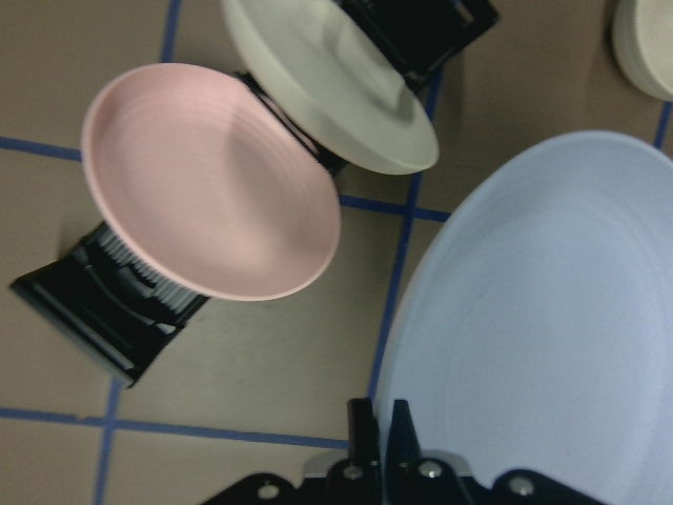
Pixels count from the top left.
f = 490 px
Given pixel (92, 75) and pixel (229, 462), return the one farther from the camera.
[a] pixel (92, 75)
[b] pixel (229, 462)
b
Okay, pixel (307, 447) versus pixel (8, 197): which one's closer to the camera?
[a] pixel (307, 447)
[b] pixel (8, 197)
b
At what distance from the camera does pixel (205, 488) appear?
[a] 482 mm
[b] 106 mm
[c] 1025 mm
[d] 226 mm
a
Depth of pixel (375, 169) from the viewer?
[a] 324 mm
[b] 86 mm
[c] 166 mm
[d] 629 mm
a
